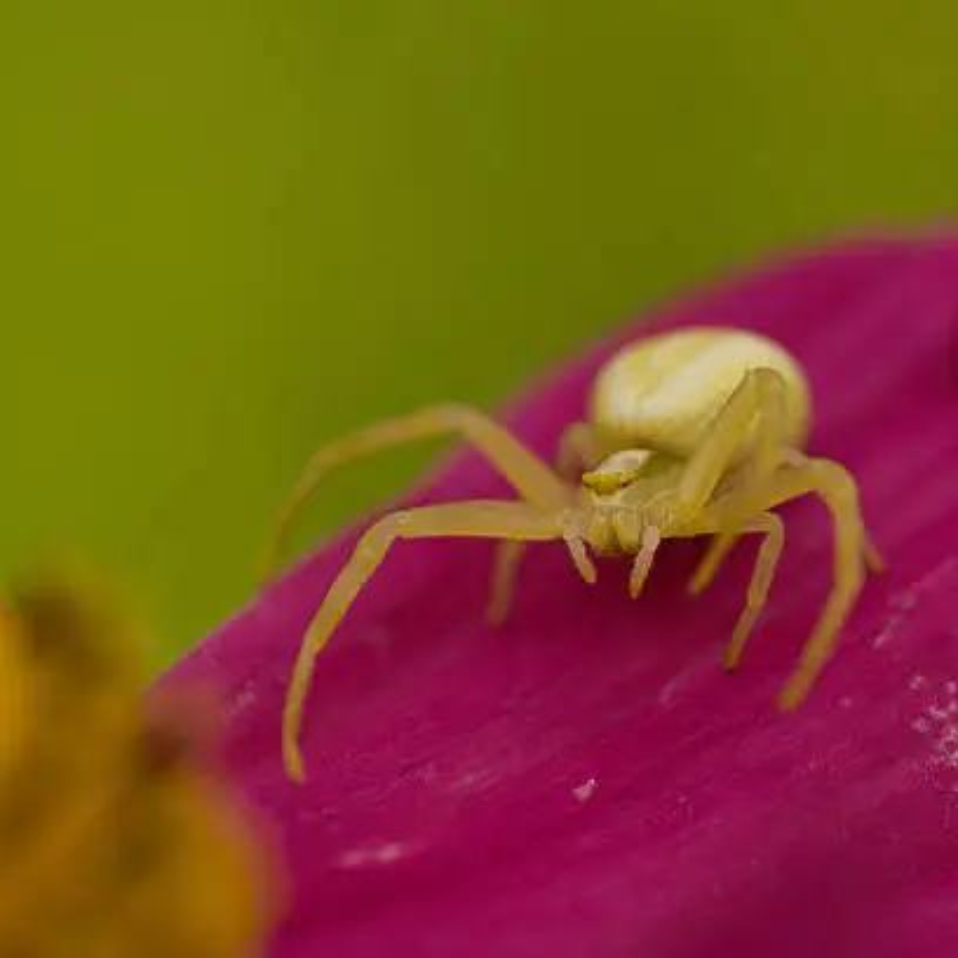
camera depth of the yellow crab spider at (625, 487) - 92mm
